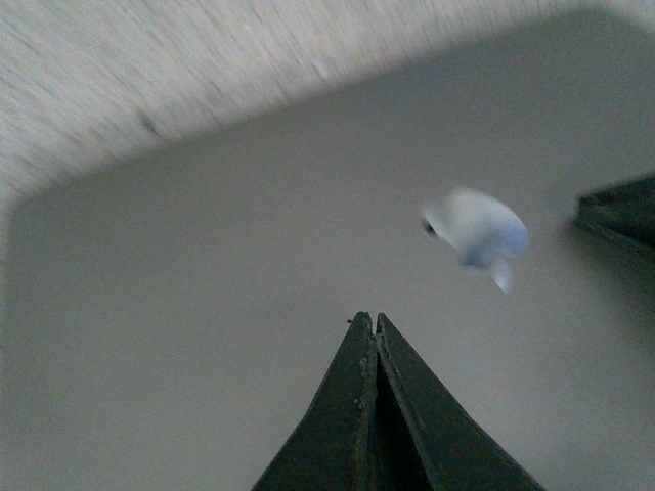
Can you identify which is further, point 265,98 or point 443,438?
point 265,98

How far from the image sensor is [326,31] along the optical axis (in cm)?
20.7

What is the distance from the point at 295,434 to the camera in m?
0.06

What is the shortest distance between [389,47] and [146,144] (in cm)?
12.9

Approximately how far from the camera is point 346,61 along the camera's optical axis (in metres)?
0.20

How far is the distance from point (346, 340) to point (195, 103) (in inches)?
6.14

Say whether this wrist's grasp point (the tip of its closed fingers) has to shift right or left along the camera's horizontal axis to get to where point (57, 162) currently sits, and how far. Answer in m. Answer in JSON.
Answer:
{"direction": "left", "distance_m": 0.133}

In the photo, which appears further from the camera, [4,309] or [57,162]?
[57,162]

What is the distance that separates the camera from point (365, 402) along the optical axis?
6.9 centimetres

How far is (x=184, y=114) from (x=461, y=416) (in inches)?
7.12

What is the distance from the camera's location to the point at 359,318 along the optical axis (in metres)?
0.10

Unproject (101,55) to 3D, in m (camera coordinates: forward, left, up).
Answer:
(0.188, 0.105, 0.091)

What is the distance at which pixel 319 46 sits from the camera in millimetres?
205

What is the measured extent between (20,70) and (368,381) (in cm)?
20.8

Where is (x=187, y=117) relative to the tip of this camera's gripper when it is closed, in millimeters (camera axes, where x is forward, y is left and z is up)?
(91, 77, 82)

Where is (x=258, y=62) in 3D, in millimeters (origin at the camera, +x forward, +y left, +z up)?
(201, 34, 93)

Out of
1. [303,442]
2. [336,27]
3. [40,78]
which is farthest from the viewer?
[336,27]

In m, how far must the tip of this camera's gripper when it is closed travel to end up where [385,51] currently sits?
0.16

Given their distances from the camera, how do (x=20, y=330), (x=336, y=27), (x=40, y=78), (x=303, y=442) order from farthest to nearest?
(x=336, y=27) > (x=40, y=78) > (x=20, y=330) > (x=303, y=442)

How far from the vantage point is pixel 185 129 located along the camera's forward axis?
19.2 centimetres

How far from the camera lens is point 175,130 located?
192 mm

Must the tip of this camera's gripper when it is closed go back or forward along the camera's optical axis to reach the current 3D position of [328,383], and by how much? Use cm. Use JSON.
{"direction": "back", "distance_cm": 2.9}

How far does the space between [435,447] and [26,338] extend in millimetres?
160

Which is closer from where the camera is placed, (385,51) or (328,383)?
(328,383)

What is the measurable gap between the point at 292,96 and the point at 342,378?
16.0cm

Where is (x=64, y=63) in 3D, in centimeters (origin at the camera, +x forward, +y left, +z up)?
(18.5, 12.0, 8.6)

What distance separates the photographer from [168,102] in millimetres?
194
